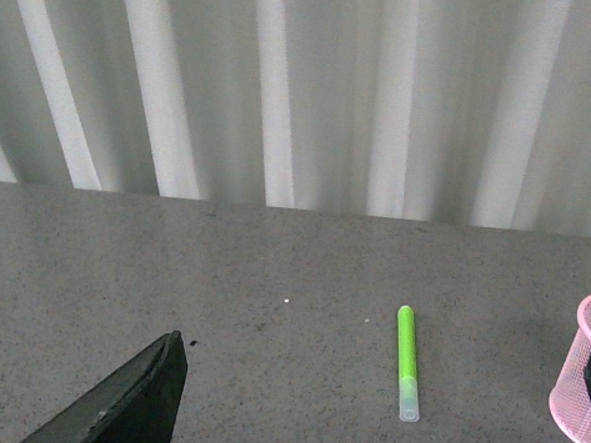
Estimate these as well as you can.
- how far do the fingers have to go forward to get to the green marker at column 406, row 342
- 0.279 metres
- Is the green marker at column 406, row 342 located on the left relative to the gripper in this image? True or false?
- false
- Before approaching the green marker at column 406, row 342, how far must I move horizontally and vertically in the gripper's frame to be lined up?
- right by 0.057 metres; down by 0.236 metres
